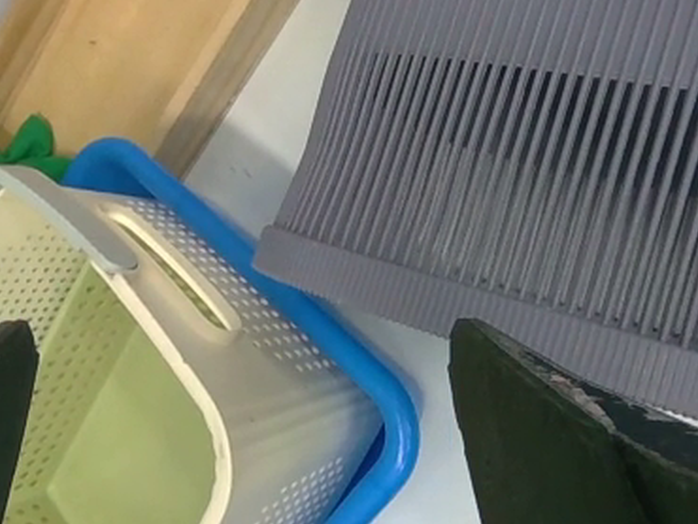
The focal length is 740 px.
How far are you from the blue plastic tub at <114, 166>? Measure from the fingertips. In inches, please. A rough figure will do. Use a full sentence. The distance from the fingertips to the blue plastic tub at <114, 166> is 15 inches.
